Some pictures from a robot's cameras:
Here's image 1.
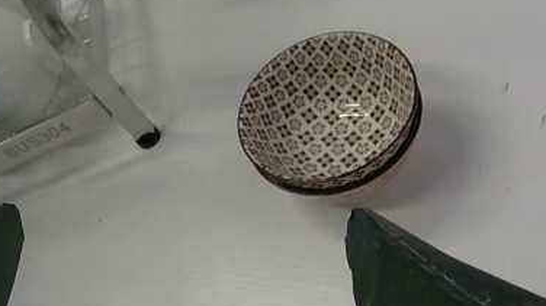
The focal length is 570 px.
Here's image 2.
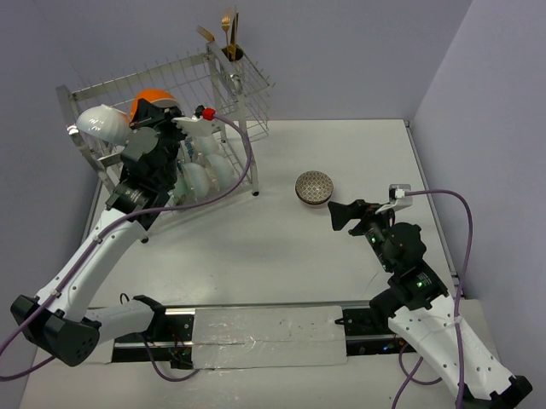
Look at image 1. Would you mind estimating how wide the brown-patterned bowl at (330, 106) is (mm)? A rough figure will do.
116

